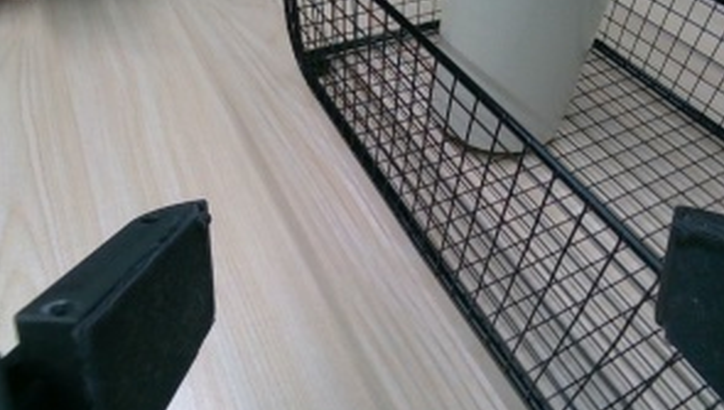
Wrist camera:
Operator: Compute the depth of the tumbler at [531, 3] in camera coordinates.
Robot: 22.4 cm
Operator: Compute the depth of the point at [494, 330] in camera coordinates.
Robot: 22.0 cm
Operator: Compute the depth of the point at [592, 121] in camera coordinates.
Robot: 32.3 cm
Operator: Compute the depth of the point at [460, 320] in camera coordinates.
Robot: 23.4 cm
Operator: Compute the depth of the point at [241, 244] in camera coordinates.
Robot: 26.1 cm
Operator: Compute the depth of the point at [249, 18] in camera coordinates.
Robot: 40.4 cm
